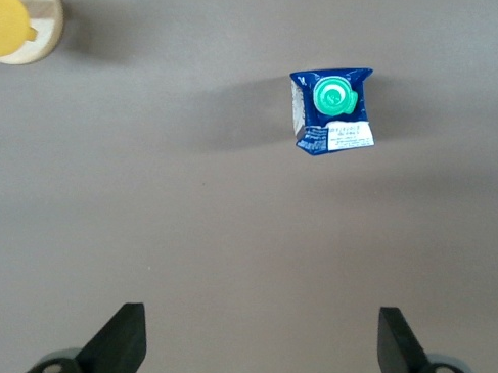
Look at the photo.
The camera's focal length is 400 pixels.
Relative to the jaws and in their own frame, the green cap is two inches right, five inches up and seven inches forward.
